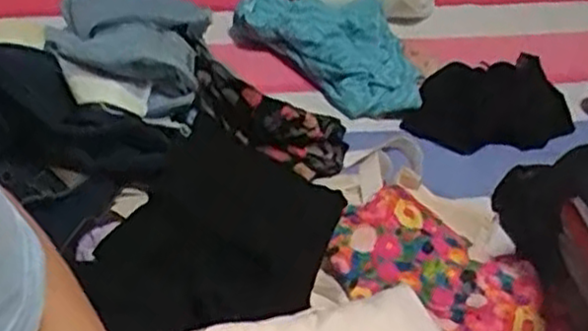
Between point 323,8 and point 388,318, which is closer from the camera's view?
point 388,318

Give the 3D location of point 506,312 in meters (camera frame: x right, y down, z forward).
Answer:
(0.193, 0.134, 0.671)

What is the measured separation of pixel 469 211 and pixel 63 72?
431 mm

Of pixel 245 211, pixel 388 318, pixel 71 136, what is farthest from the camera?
pixel 245 211

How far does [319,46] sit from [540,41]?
0.997ft

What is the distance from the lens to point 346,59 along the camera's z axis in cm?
84.5

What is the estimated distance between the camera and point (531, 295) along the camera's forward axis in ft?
2.214

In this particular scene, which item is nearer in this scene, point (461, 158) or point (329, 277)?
point (329, 277)

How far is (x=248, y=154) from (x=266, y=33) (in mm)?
205

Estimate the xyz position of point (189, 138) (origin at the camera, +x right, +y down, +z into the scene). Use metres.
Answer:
(-0.107, -0.028, 0.761)

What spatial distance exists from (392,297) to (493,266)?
0.431 feet

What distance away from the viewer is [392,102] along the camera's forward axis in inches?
34.09

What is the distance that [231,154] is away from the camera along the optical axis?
2.497ft

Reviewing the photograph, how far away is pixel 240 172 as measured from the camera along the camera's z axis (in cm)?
75.5

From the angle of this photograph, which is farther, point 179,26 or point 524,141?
point 524,141

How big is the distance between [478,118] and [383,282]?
0.894ft

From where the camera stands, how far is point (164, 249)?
0.659 meters

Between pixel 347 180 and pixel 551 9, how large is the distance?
0.467m

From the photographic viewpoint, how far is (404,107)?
0.854m

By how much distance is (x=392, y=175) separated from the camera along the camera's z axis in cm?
79.3

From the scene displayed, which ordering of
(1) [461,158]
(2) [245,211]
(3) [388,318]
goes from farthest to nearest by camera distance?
1. (1) [461,158]
2. (2) [245,211]
3. (3) [388,318]

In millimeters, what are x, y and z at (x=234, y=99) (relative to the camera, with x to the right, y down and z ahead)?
(-61, -67, 756)

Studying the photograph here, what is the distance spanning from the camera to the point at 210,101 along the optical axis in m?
0.757
